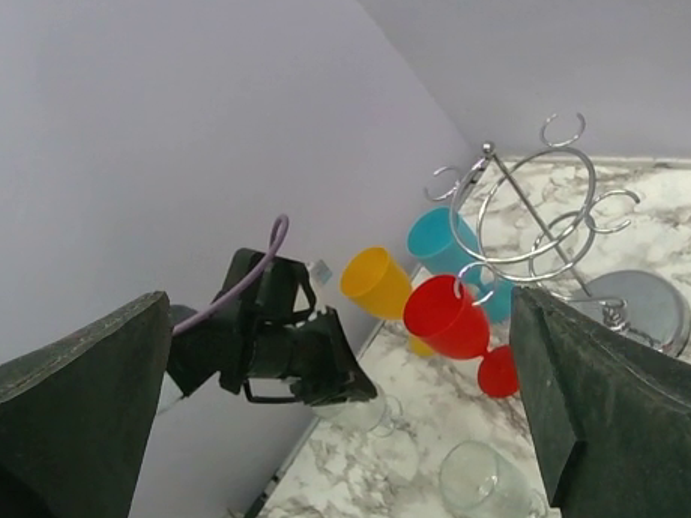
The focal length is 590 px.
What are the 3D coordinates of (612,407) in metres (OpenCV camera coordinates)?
(0.042, 0.023, 0.092)

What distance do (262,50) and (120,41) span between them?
0.640 feet

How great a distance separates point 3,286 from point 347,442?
49.7 centimetres

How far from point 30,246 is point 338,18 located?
0.544 m

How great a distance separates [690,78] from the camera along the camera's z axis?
26.33 inches

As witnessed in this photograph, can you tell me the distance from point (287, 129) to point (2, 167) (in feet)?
1.237

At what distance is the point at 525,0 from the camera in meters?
0.714

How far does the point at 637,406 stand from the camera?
82mm

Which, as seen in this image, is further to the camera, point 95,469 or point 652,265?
point 652,265

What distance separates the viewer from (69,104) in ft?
2.347

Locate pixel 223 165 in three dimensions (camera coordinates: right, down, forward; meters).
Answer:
(-0.173, -0.133, 0.835)

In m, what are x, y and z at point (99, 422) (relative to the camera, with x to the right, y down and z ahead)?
(-0.046, 0.030, 0.112)

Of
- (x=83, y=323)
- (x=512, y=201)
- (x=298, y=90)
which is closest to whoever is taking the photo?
(x=83, y=323)

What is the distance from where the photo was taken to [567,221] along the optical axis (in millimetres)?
842

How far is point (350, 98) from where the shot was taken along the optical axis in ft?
3.053

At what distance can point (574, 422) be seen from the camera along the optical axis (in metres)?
0.109

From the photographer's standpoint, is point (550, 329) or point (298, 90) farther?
point (298, 90)

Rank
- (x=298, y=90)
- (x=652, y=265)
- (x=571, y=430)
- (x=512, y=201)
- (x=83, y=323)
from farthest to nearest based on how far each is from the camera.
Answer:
(x=512, y=201), (x=298, y=90), (x=83, y=323), (x=652, y=265), (x=571, y=430)

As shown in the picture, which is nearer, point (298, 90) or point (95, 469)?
point (95, 469)

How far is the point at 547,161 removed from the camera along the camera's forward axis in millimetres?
954

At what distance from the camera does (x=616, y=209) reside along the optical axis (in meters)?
0.800

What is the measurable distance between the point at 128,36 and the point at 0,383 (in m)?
0.746

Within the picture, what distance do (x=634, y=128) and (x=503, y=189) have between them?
24.0 centimetres
